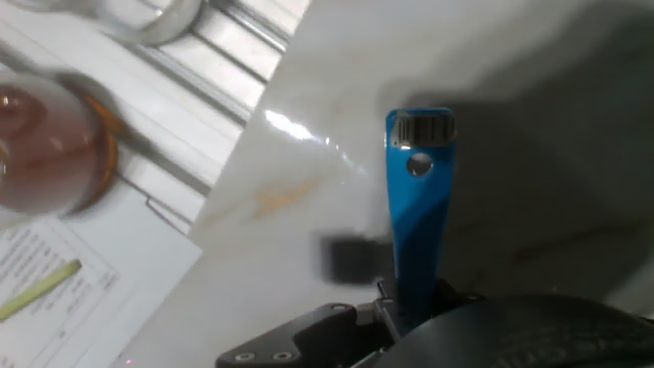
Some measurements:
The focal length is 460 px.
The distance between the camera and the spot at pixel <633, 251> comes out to 0.261m.
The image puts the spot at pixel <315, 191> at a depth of 0.261m.
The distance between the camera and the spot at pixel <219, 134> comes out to 0.259m.
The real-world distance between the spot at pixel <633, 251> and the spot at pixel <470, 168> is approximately 0.104m.
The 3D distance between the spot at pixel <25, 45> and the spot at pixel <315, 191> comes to 0.179m.
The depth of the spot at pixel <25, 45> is 0.256m.
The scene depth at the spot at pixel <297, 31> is 0.250m.
